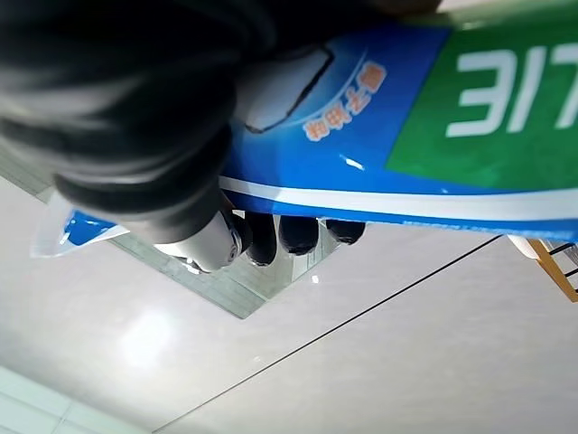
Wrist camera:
Input: Of the two, the point at (404,33) and the point at (315,358), which one is farther back?
Output: the point at (315,358)
Input: In terms of distance from the camera, does the point at (508,376) exceed the point at (242,220)?
Output: yep
Input: How far back from the lens is the point at (89,174)? In centimeters, please.
Output: 6.3 cm
Input: Pick the farther one: the point at (313,204) or the point at (470,137).
Output: the point at (313,204)
Input: Find the real distance, not the image one, between the point at (242,220) and the point at (313,204). In centimeters, please.
Output: 3.4 cm
